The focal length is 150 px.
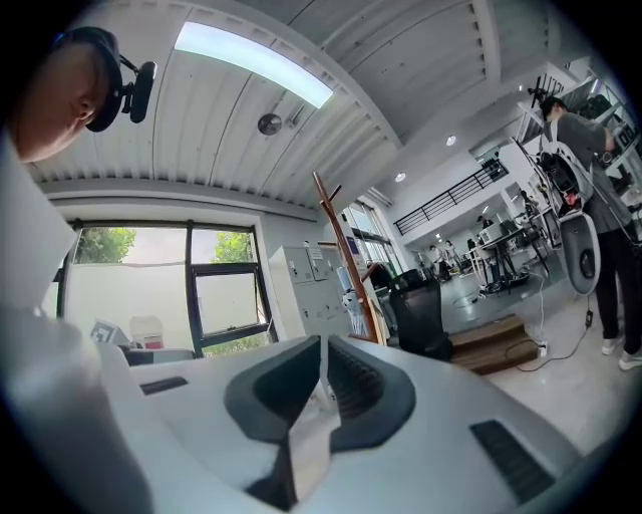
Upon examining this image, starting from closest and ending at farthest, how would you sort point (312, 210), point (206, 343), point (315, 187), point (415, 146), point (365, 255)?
point (206, 343), point (415, 146), point (315, 187), point (312, 210), point (365, 255)

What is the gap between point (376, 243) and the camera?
17.096 ft

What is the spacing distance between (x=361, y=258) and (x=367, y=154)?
2.193 meters

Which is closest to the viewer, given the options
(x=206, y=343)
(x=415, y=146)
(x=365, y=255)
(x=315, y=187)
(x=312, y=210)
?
(x=206, y=343)

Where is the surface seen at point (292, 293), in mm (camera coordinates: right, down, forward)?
(-321, 335, 1511)

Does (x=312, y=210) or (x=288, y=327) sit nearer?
(x=288, y=327)

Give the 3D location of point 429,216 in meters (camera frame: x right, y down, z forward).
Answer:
(3.957, -1.667, 4.868)

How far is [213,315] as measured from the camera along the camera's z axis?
1.547 meters

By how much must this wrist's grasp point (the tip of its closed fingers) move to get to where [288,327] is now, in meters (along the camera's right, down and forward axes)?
(-0.394, 0.704, 1.505)

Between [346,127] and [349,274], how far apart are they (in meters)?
1.922

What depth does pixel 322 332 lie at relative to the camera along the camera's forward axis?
1.507 metres

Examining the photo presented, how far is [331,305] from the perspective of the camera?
174.1 cm

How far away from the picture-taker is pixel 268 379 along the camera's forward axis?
2.48 inches

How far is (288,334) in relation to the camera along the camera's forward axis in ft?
5.333

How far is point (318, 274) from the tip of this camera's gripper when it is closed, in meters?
1.708

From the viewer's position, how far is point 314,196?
2.578 metres

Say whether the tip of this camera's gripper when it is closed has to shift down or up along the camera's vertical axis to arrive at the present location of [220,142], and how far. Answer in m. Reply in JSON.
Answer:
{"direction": "up", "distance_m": 1.319}

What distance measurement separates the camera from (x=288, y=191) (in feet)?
7.464

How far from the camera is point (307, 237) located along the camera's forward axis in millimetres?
2661

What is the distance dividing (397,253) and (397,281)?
4.731 metres

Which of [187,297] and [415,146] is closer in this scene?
[187,297]

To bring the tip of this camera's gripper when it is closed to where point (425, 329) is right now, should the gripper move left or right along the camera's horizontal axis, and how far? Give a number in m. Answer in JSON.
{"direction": "right", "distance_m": 0.829}

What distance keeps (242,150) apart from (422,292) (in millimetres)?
2345

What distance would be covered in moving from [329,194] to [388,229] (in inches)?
152.15

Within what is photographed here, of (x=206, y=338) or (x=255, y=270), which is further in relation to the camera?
(x=255, y=270)

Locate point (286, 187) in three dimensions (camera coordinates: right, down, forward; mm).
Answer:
(-580, -1143, 2177)

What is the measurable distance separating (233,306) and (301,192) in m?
2.026
